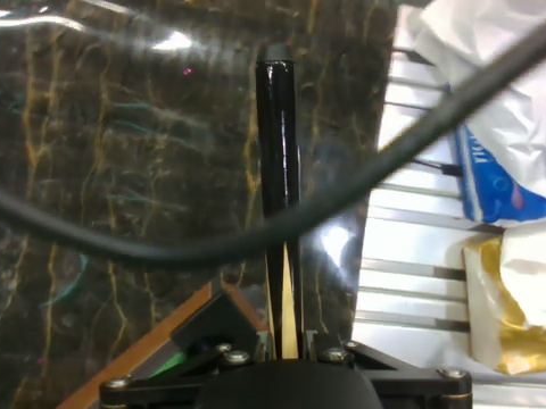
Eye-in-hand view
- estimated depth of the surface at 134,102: 352 millimetres
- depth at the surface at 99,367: 360 millimetres
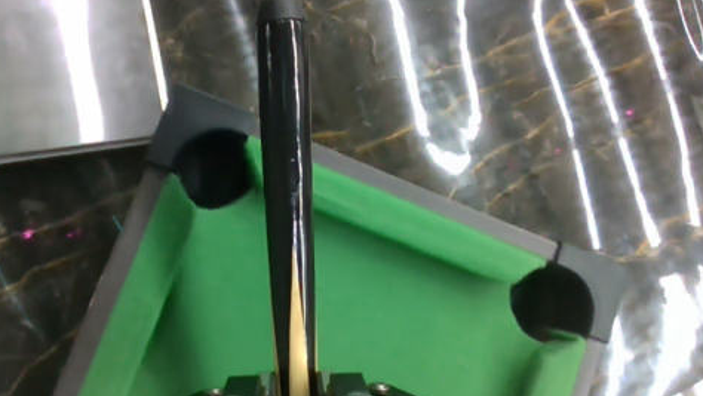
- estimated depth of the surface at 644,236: 422 millimetres
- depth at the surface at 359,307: 316 millimetres
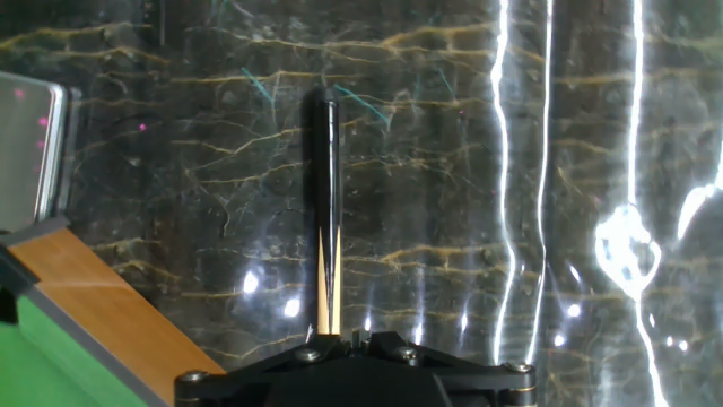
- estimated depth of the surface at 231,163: 347 millimetres
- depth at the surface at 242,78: 340 millimetres
